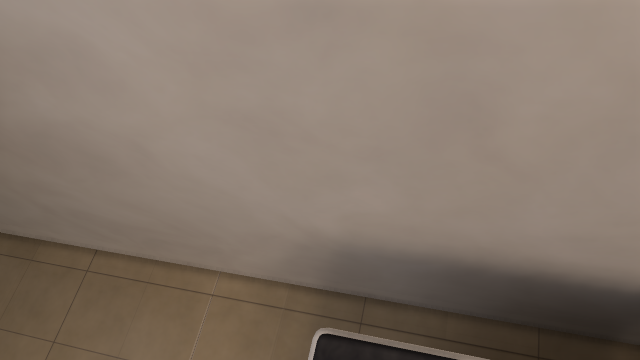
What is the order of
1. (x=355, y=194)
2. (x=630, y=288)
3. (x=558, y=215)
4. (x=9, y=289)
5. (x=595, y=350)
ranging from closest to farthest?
(x=558, y=215) → (x=355, y=194) → (x=630, y=288) → (x=595, y=350) → (x=9, y=289)

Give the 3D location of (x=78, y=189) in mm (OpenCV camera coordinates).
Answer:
(-816, 32, 1637)

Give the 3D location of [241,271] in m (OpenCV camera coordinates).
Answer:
(-0.338, 0.394, 2.086)

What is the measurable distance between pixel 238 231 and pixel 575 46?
3.987ft

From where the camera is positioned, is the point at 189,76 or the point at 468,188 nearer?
the point at 189,76

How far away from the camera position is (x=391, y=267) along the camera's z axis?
1606 mm

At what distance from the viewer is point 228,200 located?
4.659 ft

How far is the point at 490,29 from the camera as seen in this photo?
2.187 feet

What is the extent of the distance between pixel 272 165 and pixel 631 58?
0.750 meters

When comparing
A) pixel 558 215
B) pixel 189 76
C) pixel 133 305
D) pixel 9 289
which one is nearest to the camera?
pixel 189 76

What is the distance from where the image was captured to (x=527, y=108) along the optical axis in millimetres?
788

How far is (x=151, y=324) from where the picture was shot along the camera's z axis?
2.100 metres

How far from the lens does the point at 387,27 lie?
70.5 cm

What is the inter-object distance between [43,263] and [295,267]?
135.0 centimetres

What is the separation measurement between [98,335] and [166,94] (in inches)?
61.18

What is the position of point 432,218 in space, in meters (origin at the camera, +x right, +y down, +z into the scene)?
(0.283, 0.097, 1.218)

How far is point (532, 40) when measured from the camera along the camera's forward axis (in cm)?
66.7

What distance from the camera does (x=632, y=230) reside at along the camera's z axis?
1048 millimetres

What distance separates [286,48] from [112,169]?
851 mm

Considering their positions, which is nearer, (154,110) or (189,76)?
(189,76)

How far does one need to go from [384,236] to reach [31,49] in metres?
0.967

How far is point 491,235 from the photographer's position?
1.226m

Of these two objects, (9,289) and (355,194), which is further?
(9,289)
